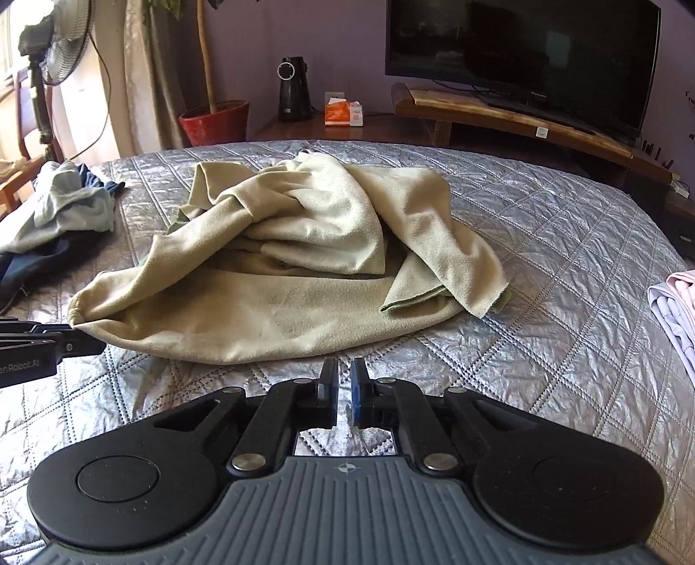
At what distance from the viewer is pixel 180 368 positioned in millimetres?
194

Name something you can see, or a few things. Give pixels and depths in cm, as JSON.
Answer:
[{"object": "garment", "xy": [278, 313], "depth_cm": 21.7}]

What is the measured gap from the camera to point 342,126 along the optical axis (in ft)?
3.289

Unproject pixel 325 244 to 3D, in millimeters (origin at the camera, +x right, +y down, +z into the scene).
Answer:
(-15, -32, 236)

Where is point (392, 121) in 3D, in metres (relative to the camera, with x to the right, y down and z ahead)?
(0.169, -0.608, 1.062)

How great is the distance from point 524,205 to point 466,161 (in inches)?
5.07

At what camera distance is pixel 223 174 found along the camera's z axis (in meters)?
0.289

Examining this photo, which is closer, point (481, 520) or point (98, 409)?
point (481, 520)

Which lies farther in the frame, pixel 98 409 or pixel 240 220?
pixel 240 220

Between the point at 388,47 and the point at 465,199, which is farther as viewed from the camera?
the point at 388,47

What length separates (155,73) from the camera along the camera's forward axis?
835mm

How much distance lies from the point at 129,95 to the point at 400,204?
1.250 meters

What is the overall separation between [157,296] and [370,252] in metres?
0.164

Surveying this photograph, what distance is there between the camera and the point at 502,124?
2.650ft

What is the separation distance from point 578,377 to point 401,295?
149 millimetres

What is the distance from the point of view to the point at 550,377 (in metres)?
0.189

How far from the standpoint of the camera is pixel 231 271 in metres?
0.232

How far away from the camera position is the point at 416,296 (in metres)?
0.220
